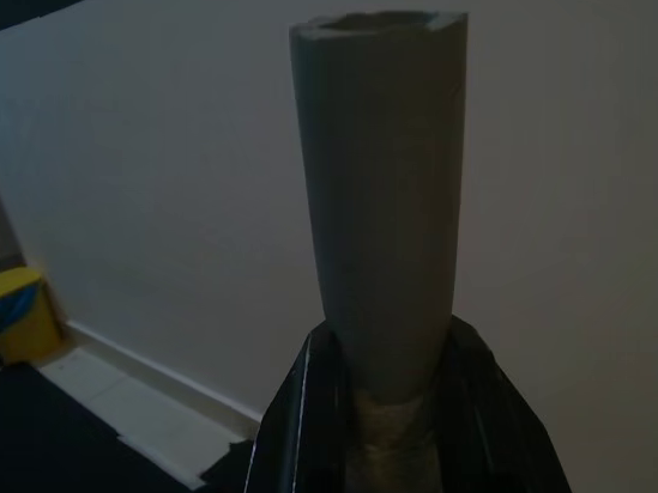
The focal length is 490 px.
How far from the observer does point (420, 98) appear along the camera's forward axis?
2.38 inches

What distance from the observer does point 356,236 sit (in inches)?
2.75

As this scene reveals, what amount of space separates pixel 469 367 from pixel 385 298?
0.018 meters

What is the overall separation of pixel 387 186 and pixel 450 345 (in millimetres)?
34

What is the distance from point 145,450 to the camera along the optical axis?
1.068 meters

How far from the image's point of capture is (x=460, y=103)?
67 mm

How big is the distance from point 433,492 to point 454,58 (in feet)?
0.255

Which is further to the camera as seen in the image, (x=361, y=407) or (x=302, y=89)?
(x=361, y=407)

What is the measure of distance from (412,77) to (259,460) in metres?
0.056

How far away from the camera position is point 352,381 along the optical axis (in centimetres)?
8.5

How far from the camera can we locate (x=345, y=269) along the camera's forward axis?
74mm

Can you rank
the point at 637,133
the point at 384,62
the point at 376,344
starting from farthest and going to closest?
1. the point at 637,133
2. the point at 376,344
3. the point at 384,62

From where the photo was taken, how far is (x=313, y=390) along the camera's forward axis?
74 millimetres

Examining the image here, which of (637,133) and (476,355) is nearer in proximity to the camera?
(476,355)

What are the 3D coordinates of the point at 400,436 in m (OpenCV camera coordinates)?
(0.013, 0.034, 0.088)

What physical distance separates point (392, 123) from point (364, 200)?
0.44 inches

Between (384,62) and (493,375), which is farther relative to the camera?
(493,375)

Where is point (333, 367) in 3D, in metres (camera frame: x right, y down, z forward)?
(0.001, 0.019, 0.079)

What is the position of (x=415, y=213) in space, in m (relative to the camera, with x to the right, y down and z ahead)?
(0.012, -0.005, 0.067)

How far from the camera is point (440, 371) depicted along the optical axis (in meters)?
0.084

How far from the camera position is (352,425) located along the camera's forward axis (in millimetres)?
88

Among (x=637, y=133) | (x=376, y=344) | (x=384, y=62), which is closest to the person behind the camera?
(x=384, y=62)
